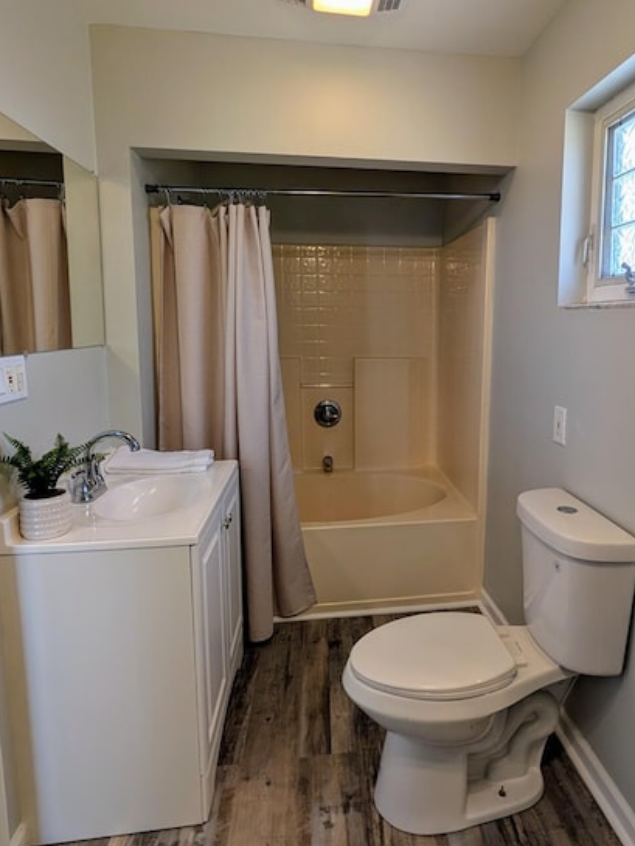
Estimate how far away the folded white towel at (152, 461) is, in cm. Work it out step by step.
Edges: (105, 461), (214, 458)
True size: about 38.1 cm
Apparent size = sqrt((214 - 105)^2 + (461 - 458)^2) = 109 px
Focal length: about 550 px
Depth = focal length * true size / apparent size = 550 * 38.1 / 109 = 192.2 cm
